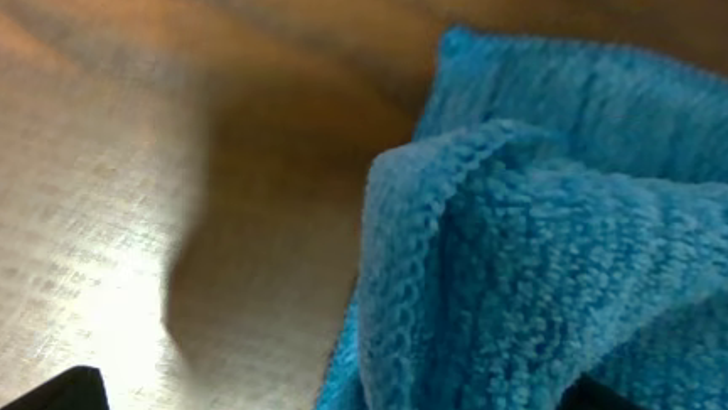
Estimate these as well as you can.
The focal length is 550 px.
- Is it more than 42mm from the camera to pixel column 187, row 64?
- Yes.
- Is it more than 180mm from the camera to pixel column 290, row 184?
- No.
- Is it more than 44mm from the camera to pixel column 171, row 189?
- Yes.
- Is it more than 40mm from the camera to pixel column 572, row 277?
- Yes.
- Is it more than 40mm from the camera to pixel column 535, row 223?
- Yes.
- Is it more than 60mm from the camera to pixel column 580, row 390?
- Yes.
